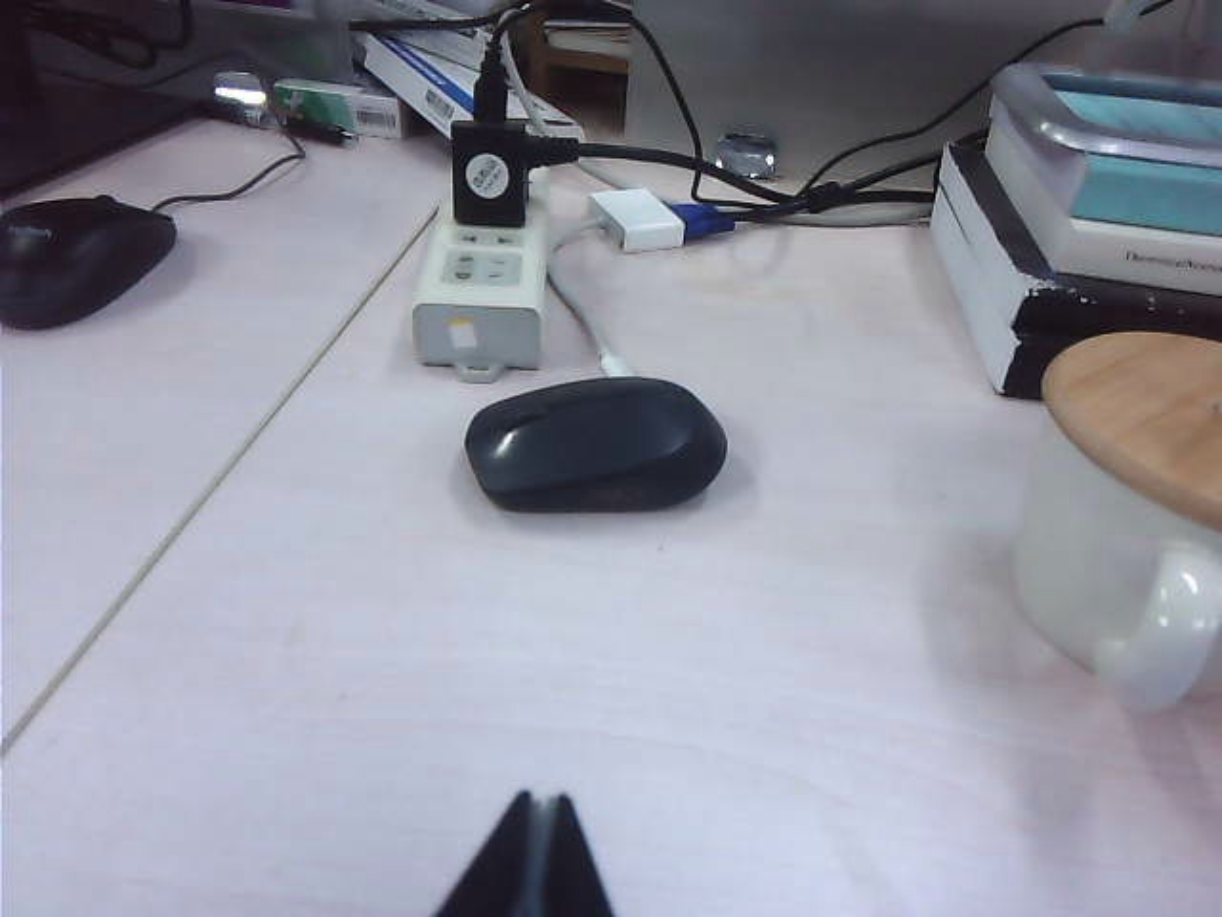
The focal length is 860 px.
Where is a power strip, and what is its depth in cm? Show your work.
Position in the image: (478, 314)
Edge pixels: (423, 270), (545, 277)
Span in pixels = sqrt((545 - 423)^2 + (277 - 270)^2) = 122 px
Actual span ≈ 5.5 cm
Distance from the camera = focal length * actual span / span in pixels = 860 * 5.5 / 122 = 38.8 cm
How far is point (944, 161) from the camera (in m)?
0.56
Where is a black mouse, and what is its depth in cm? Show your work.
Position in the image: (596, 444)
Edge pixels: (467, 453), (724, 438)
Span in pixels = sqrt((724 - 467)^2 + (453 - 438)^2) = 257 px
Actual span ≈ 9.6 cm
Distance from the camera = focal length * actual span / span in pixels = 860 * 9.6 / 257 = 32.1 cm
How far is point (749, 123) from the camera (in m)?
0.61
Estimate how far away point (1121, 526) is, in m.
0.24
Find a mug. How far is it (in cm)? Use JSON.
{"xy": [1117, 574], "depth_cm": 24.7}
